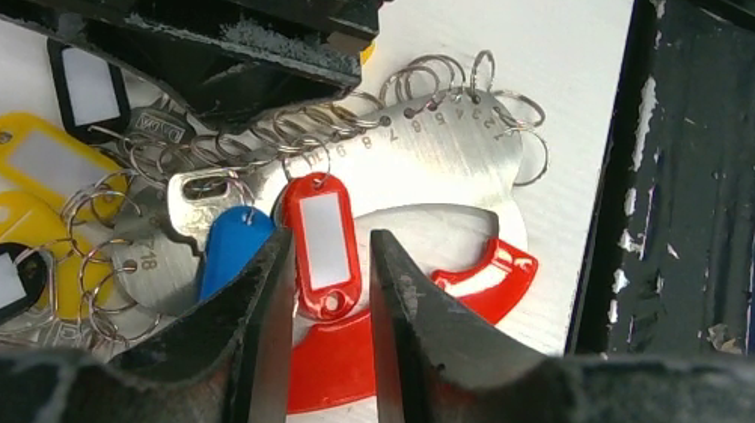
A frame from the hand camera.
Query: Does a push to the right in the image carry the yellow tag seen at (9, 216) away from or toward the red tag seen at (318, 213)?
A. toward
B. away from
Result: A
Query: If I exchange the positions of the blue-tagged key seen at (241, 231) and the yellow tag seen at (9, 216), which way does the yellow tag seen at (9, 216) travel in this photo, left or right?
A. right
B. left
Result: A
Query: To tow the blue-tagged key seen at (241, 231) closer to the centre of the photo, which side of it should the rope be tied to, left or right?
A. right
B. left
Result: A
